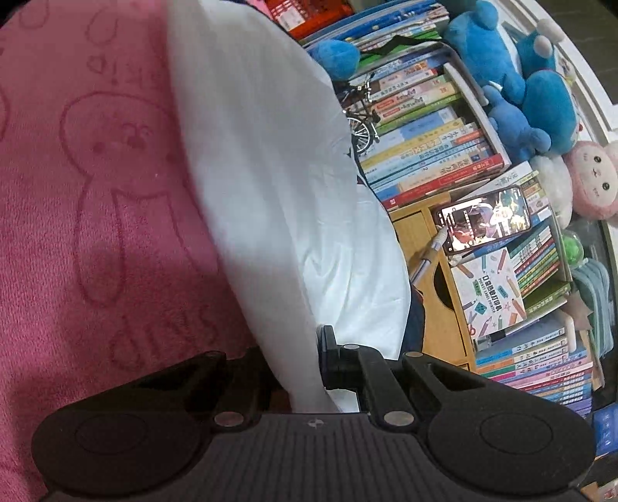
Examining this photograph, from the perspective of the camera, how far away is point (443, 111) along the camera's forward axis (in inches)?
15.37

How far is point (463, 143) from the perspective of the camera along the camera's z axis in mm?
380

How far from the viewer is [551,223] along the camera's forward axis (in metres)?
0.360

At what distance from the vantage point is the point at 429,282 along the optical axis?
0.385 meters

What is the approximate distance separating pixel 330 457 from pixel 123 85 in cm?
17.0

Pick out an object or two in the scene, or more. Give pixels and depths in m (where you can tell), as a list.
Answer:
- pink towel (96, 193): 0.085 m
- pink plush toy (595, 178)
- white garment (270, 162)
- small model bicycle (359, 124): 0.415 m
- lit phone (483, 220): 0.386 m

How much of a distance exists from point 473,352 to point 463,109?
37.9 cm

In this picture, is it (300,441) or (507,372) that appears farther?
(507,372)

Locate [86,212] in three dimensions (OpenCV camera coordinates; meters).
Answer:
(-0.083, -0.019, 0.080)

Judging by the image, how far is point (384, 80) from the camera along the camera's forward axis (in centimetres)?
40.5

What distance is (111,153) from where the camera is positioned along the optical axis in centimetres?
9.3

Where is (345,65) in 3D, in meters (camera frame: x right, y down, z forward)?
(0.044, -0.301, 0.362)

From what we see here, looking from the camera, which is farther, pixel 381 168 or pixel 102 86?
pixel 381 168

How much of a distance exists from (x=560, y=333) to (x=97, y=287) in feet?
1.741

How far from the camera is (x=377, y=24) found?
35.9 cm

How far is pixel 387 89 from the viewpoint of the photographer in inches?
15.98

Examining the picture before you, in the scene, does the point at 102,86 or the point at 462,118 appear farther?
the point at 462,118

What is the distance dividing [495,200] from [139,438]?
477 mm
